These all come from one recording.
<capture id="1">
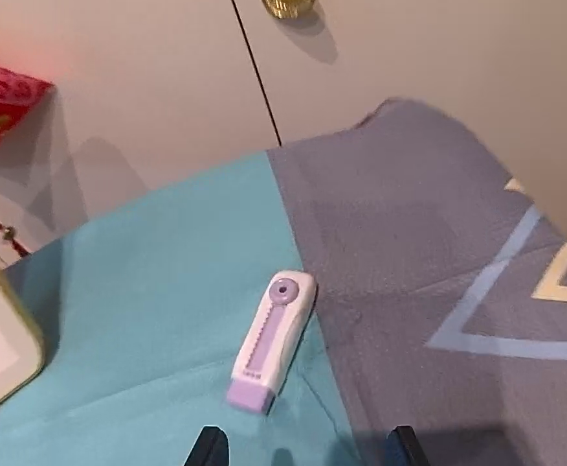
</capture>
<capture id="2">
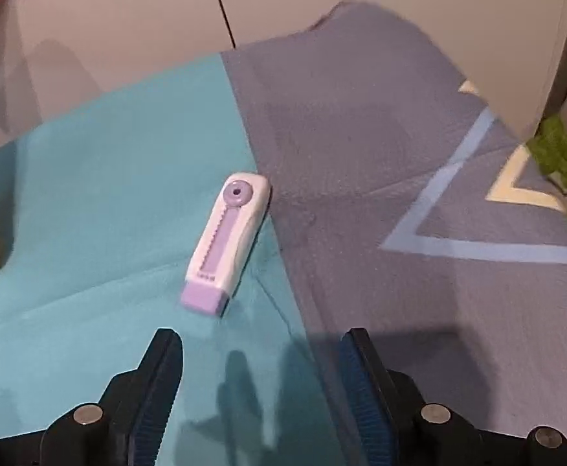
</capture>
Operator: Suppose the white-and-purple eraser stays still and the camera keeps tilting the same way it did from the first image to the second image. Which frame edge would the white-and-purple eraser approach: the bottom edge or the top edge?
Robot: the top edge
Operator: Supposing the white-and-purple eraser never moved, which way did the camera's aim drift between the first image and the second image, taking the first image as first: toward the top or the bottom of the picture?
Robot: the bottom
